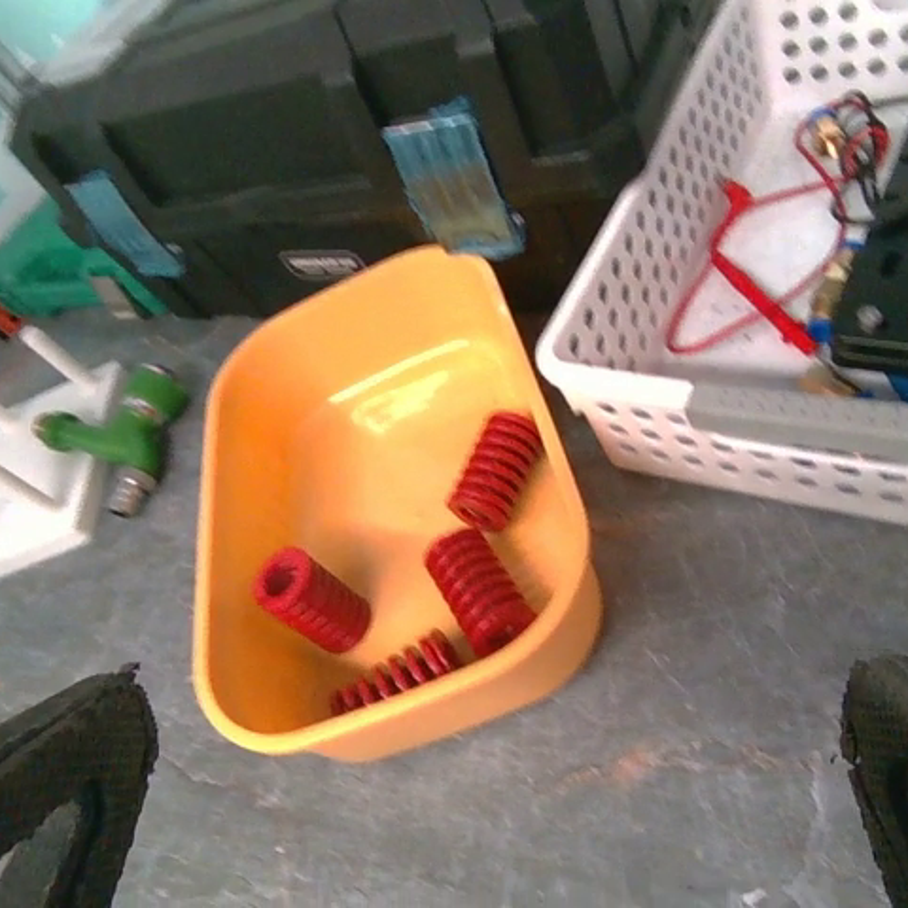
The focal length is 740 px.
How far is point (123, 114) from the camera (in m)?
0.390
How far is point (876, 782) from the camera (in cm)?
8.6
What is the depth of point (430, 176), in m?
0.332
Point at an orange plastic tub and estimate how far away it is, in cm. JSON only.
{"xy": [248, 377], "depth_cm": 40.5}
